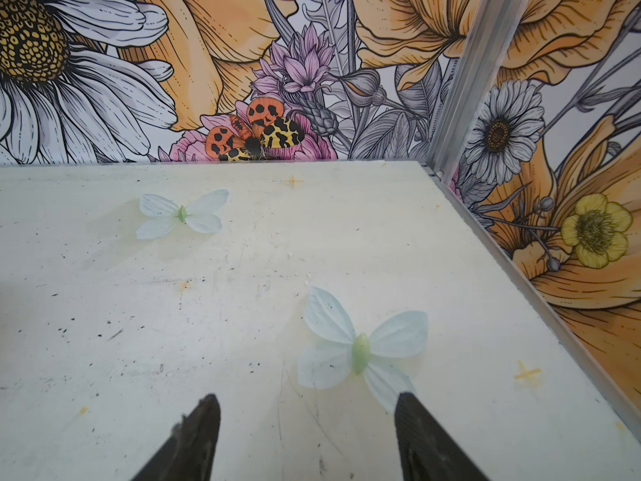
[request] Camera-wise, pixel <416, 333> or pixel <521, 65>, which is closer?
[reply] pixel <416, 333>
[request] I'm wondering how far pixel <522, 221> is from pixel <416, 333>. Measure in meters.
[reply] 0.238
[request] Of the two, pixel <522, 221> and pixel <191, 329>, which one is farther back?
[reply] pixel <522, 221>
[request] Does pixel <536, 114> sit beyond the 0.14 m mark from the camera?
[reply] yep
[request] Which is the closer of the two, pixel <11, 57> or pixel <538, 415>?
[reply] pixel <538, 415>
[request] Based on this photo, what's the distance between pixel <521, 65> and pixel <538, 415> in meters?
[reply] 0.361
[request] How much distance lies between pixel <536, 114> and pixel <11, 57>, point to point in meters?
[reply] 0.635
